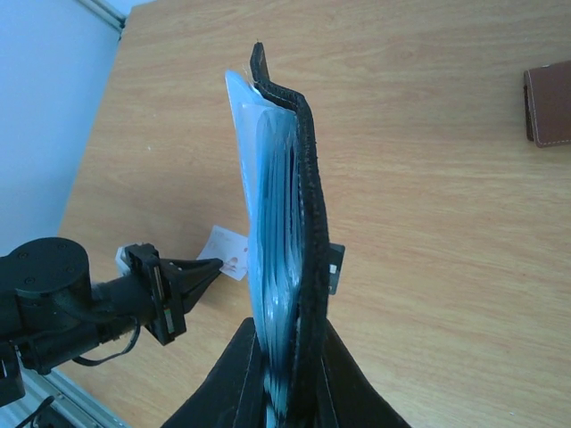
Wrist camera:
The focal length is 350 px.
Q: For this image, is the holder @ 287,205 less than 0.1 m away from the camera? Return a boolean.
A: True
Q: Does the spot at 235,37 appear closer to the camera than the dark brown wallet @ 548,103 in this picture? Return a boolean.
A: False
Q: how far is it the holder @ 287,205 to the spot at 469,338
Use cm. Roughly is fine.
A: The distance is about 29 cm.
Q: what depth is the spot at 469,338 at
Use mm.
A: Depth: 301 mm.
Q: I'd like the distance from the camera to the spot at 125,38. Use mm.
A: Somewhere near 717 mm.
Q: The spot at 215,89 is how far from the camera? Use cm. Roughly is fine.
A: Approximately 54 cm.
